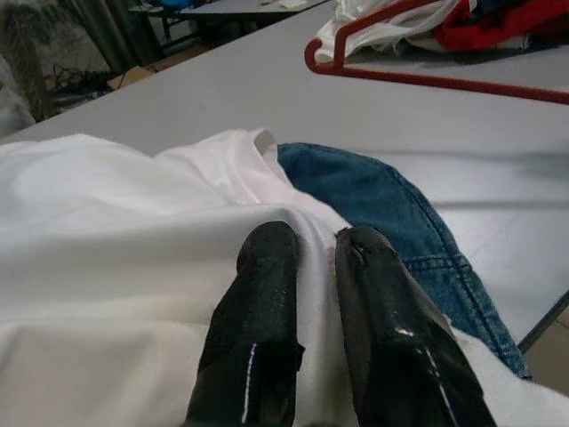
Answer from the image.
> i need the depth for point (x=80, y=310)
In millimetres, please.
Point (x=80, y=310) sits 102 mm from the camera.
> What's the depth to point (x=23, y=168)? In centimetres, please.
Point (x=23, y=168) sits 17.6 cm from the camera.
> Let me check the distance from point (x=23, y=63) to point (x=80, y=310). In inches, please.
The estimated distance from point (x=80, y=310) to point (x=23, y=63) is 52.3 in.
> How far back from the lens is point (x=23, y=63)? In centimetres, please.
Point (x=23, y=63) appears at a camera distance of 107.8 cm.
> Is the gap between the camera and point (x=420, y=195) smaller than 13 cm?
No
